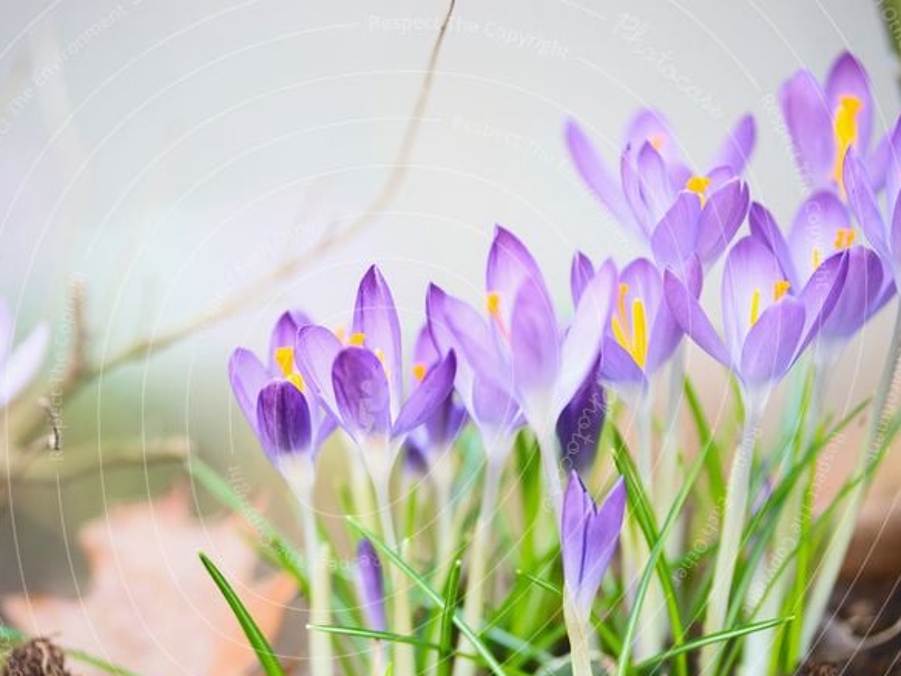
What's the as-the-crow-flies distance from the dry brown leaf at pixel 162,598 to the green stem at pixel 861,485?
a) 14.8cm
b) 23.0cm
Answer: a) 14.8cm
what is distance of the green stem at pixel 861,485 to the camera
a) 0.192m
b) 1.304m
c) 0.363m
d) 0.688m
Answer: c) 0.363m
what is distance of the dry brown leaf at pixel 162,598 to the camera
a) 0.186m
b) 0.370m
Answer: b) 0.370m
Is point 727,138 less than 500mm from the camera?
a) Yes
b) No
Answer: a) Yes
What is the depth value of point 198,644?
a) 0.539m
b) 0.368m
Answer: b) 0.368m
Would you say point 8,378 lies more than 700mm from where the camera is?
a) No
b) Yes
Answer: a) No
